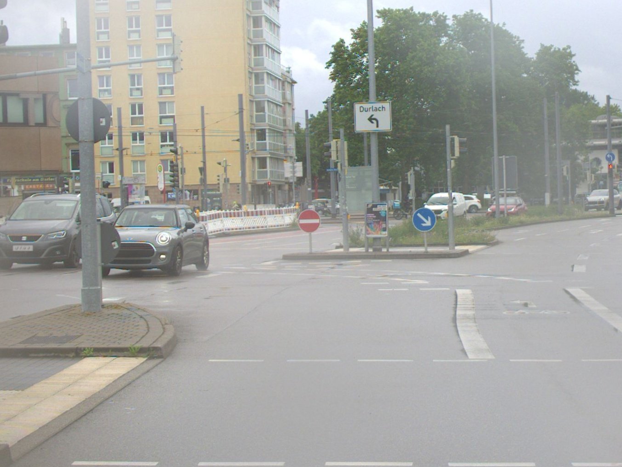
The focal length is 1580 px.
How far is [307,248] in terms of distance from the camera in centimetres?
4002

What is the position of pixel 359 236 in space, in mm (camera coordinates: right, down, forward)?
(1376, 89, 45074)

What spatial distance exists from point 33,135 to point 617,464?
57.0 m

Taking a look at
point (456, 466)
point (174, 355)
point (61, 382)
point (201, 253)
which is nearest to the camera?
point (456, 466)

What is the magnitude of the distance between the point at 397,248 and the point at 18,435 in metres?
29.9

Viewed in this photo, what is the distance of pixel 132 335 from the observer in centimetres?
1663

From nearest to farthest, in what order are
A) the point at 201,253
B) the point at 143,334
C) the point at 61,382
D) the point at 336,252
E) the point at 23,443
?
the point at 23,443
the point at 61,382
the point at 143,334
the point at 201,253
the point at 336,252

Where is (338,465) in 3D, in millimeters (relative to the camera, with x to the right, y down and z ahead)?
(157, 1332, 9142)

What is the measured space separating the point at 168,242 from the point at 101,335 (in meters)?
15.5

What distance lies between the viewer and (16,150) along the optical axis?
6387cm

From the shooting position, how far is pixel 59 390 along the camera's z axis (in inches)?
503

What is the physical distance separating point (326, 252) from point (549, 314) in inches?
755

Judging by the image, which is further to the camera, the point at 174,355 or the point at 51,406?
the point at 174,355

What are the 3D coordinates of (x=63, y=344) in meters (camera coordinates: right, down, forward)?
(-2.45, 1.10, 15.72)

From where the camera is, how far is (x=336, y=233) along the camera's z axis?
4025 centimetres

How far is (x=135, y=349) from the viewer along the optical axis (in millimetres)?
15189

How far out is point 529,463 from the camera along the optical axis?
9.31 metres

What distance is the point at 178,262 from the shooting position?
31989 mm

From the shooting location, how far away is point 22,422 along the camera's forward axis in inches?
434

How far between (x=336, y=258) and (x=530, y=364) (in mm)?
25447

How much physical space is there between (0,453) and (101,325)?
8967 millimetres

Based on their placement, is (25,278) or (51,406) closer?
(51,406)

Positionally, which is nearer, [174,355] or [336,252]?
[174,355]
